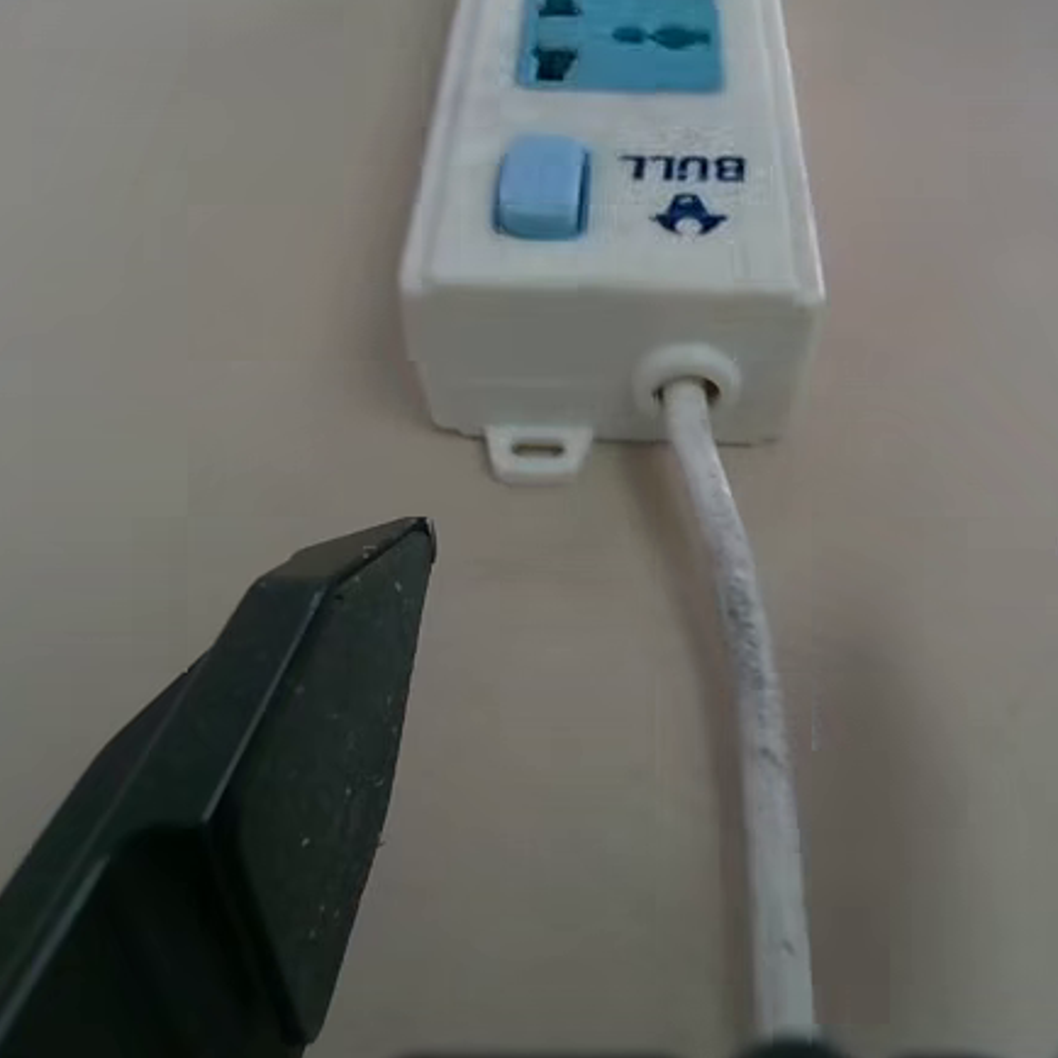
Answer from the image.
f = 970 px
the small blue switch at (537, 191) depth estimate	13 cm.
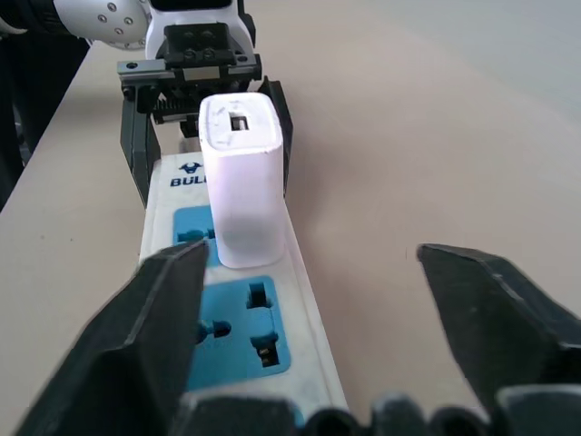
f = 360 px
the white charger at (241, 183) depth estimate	11 cm.
